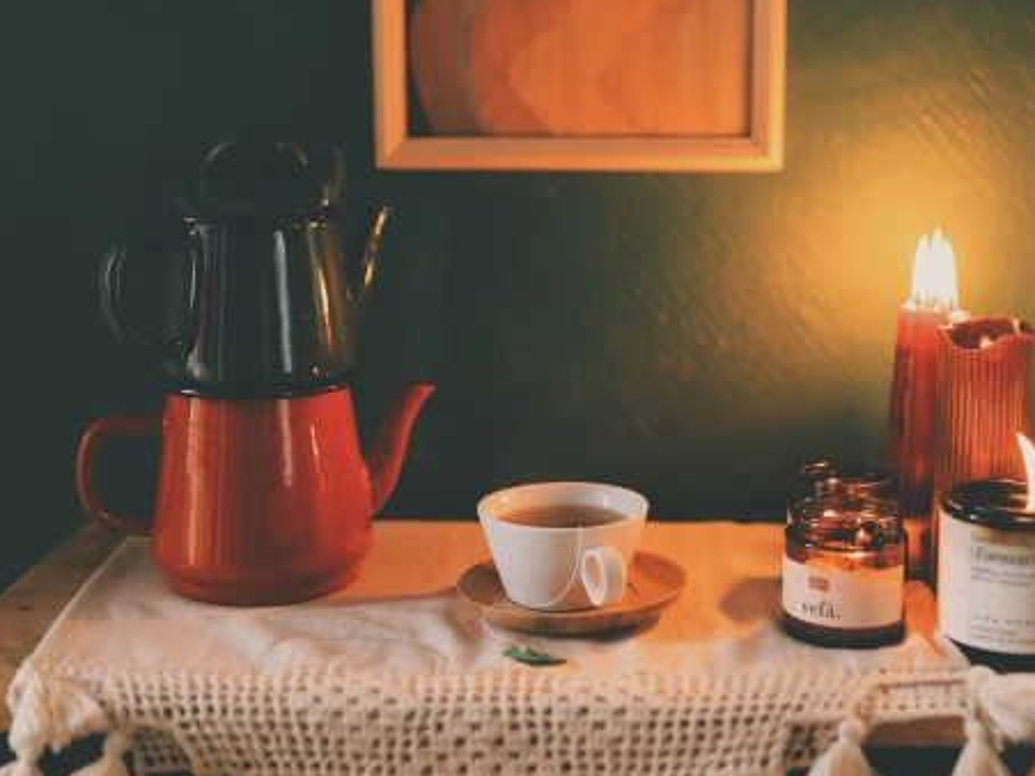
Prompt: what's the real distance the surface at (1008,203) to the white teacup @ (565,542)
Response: 0.40 meters

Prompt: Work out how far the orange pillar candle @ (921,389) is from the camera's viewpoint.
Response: 1.37 meters

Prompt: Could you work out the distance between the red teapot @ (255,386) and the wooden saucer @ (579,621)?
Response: 0.23 meters

